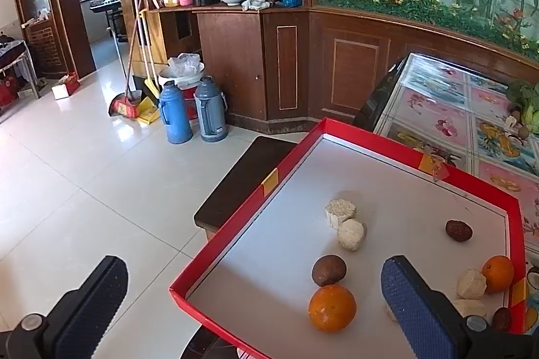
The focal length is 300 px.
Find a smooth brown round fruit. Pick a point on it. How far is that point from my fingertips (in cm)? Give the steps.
Where the fingertips would meet: pixel (252, 251), depth ≈ 13.1 cm
Smooth brown round fruit: pixel (328, 269), depth ≈ 20.4 cm
Ahead = object depth - fingertip depth = 20.4 - 13.1 = 7.3 cm
Right of the fingertips ≈ 5.4 cm
Down from the fingertips ≈ 3.4 cm
Straight-line distance = √(ahead² + right² + down²) = √(7.3² + 5.4² + 3.4²) = 9.7 cm
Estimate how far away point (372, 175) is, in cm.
30.7
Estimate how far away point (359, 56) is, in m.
1.329
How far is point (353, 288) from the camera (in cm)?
21.1
